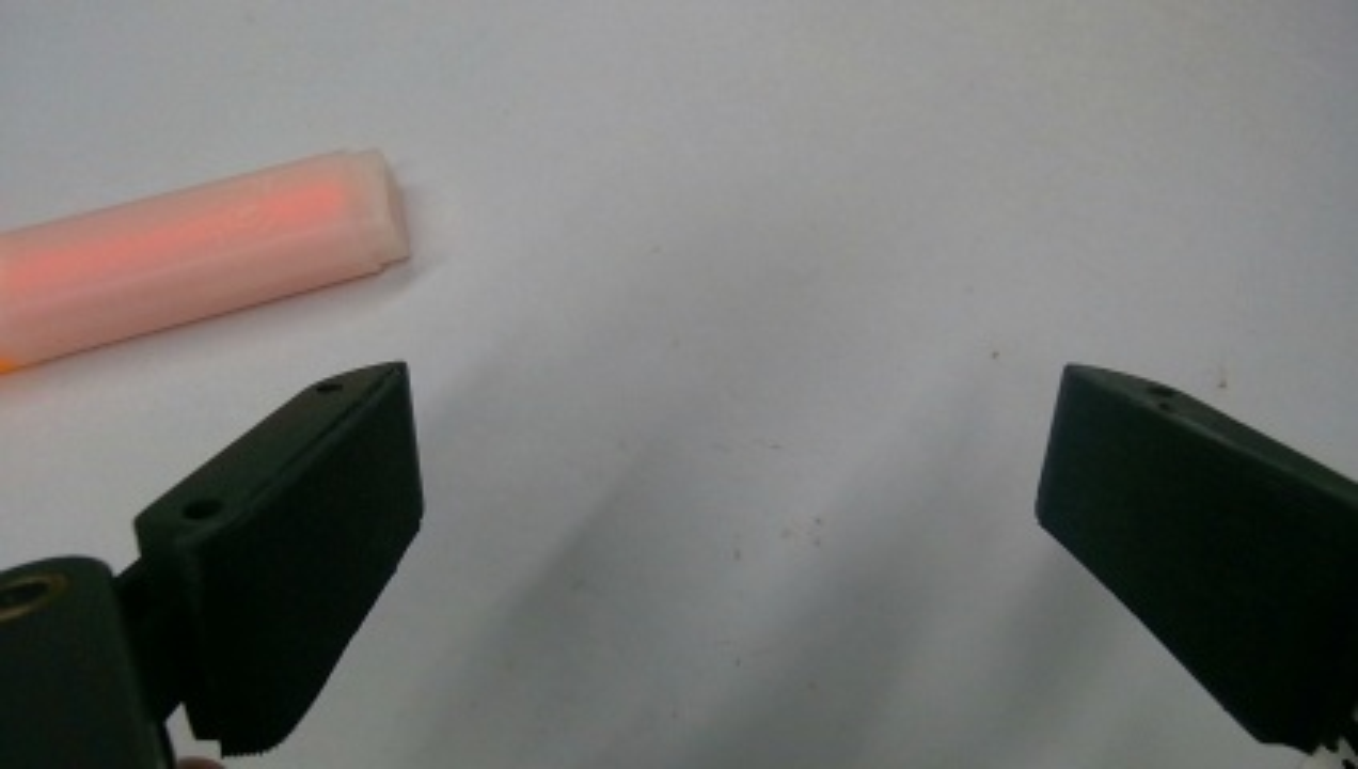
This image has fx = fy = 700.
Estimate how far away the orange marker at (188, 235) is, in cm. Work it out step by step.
Actual size ~ 2.6 cm
Edge pixels: (177, 191), (209, 318)
Size in the image = sqrt((209 - 177)**2 + (318 - 191)**2) = 131 px
Depth = focal length * actual size / size in the image = 700 * 2.6 / 131 = 13.9 cm
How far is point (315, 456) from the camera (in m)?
0.071
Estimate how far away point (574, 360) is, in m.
0.139
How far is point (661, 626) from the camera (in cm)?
11.9
